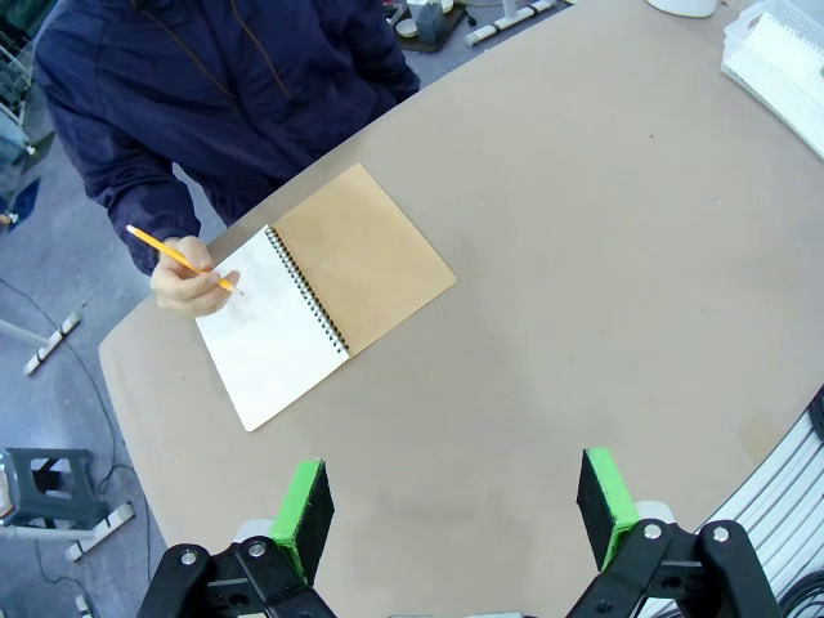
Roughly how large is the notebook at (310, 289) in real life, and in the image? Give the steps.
Actual span ≈ 28.0 cm
Edge pixels: (213, 362), (407, 219)
Span in the image = √((407 - 213)² + (362 - 219)²) = 241 px
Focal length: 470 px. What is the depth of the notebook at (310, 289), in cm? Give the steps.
Depth = focal length × actual span / span in the image = 470 × 28.0 / 241 = 54.6 cm
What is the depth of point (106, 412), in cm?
156.3
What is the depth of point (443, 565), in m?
0.393
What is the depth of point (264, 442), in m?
0.471
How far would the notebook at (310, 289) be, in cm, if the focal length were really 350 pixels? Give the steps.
Depth = focal length × actual span / span in the image = 350 × 28.0 / 241 = 40.7 cm
